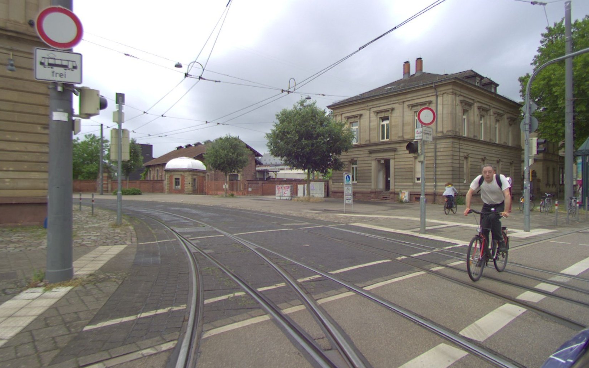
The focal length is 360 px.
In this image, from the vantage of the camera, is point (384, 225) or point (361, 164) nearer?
point (384, 225)

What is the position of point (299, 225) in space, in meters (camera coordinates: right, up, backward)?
(0.19, -1.56, -14.13)

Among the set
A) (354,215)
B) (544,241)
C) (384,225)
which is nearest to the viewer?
(544,241)

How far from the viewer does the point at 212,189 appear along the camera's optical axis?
165 feet

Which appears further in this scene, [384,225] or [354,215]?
[354,215]

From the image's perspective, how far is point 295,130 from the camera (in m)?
30.7

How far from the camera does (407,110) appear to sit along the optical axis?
32227 millimetres

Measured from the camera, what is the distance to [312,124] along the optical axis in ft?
107

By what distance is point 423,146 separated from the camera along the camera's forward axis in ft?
102

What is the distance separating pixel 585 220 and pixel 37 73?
22203 mm

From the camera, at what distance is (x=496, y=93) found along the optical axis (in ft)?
110

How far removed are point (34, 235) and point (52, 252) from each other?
318 centimetres

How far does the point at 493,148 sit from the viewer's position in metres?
34.1

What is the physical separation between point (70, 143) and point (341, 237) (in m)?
66.5

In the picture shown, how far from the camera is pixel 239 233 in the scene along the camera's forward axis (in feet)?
37.0

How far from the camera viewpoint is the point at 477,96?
31.9m

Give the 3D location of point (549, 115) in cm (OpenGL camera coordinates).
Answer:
(2392, 618, -3481)

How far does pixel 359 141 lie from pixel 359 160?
177cm

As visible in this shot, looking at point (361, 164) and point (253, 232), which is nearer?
point (253, 232)

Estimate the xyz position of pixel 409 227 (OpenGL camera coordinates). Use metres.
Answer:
(4.25, -1.54, -13.46)

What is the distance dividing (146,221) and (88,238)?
5.66 m

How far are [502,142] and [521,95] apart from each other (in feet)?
23.2

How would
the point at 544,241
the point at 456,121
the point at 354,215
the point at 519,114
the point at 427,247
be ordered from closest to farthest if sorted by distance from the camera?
the point at 427,247, the point at 544,241, the point at 354,215, the point at 456,121, the point at 519,114
